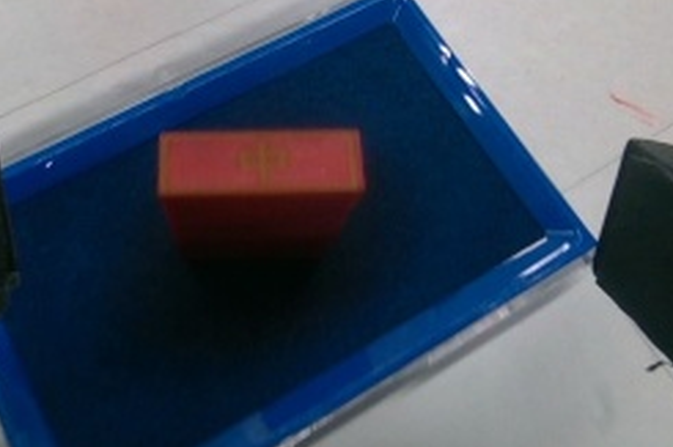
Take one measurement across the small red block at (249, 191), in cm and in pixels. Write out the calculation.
True span ≈ 3.3 cm
Edges: (160, 195), (363, 188)
Span in the image = sqrt((363 - 160)^2 + (195 - 188)^2) = 203 px
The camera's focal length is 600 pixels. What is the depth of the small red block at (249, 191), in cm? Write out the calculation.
Distance = focal length * true span / span in the image = 600 * 3.3 / 203 = 9.8 cm
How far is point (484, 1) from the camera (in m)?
0.175
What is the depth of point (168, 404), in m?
0.123
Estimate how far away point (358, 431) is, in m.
0.136
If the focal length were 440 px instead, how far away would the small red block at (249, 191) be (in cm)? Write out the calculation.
Distance = focal length * true span / span in the image = 440 * 3.3 / 203 = 7.2 cm
